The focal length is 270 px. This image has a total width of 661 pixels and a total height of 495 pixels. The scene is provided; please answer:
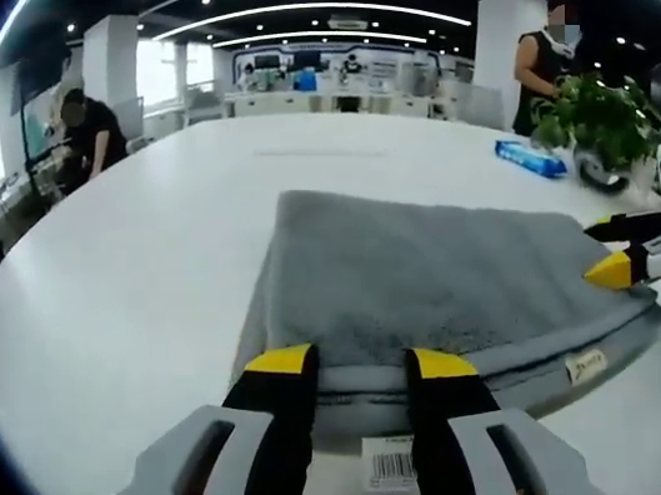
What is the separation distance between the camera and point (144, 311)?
0.476 feet

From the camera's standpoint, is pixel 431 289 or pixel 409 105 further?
pixel 409 105

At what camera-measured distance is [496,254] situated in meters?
0.157

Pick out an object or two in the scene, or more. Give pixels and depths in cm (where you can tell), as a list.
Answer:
- small label (586, 366)
- grey folded towel (434, 275): 14.6 cm
- barcode sticker (387, 463): 8.0 cm
- white table (121, 288)
- potted plant (596, 119)

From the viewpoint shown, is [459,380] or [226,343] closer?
[459,380]

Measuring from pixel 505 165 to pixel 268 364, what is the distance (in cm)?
55.4

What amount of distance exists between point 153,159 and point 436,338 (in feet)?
2.124

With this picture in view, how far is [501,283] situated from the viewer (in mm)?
141

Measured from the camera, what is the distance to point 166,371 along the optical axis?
0.113 meters

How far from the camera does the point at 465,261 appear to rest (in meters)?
0.153

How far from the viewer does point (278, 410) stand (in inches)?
2.69

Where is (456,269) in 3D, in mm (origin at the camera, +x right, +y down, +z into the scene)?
(77, 14, 150)

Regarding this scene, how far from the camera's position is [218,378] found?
0.114 meters

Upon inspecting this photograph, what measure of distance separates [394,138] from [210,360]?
1.870 feet

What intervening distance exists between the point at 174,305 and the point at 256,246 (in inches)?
3.21

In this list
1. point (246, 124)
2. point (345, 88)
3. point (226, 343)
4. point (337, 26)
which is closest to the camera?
point (226, 343)

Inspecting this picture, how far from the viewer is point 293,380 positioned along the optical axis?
0.084m

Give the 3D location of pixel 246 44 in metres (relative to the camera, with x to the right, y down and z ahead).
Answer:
(-2.097, -4.660, 4.610)
